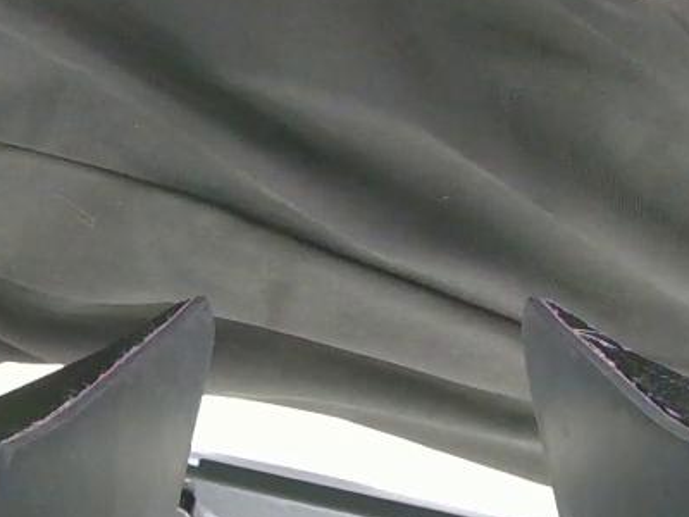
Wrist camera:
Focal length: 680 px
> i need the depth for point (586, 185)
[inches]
6.4 in or so.
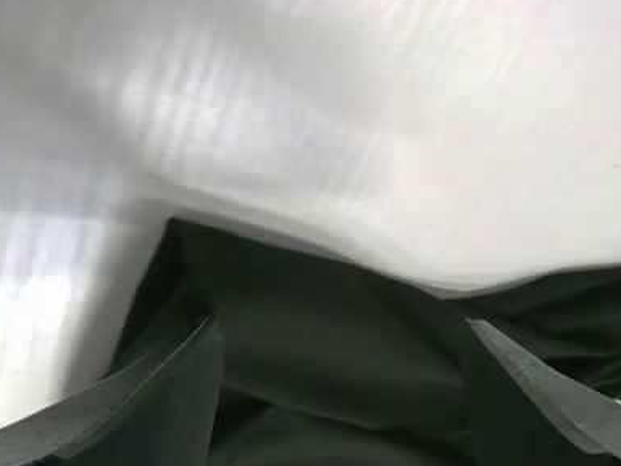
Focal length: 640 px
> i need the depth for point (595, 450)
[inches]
2.8 in or so.
